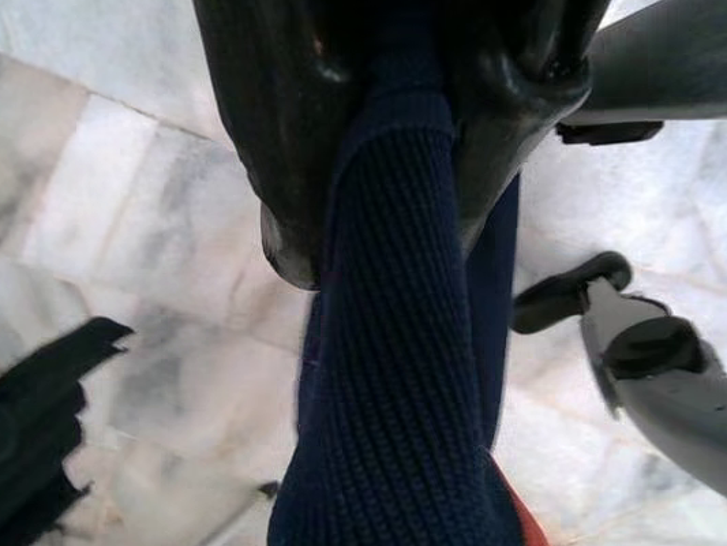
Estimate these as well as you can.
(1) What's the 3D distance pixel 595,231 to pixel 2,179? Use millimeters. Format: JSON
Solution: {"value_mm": 895}
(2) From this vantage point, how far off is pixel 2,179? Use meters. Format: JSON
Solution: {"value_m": 0.841}
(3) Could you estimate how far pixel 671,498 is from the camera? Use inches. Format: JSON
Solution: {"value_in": 36.2}
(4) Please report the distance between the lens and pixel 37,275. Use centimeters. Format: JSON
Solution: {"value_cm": 87.3}
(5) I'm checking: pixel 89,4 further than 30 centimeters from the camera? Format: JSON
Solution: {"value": true}
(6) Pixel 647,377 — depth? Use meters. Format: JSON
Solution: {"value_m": 0.433}
